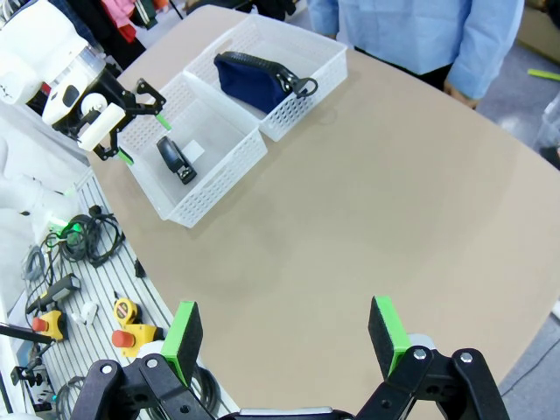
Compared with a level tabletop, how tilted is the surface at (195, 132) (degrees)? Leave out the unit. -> 1
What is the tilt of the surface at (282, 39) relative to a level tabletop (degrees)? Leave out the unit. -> 79
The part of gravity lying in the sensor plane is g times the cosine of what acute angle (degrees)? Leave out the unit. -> 60
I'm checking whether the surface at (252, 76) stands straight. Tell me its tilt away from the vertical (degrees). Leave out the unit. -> 9
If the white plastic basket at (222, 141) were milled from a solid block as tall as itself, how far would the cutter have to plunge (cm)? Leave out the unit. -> 7.2
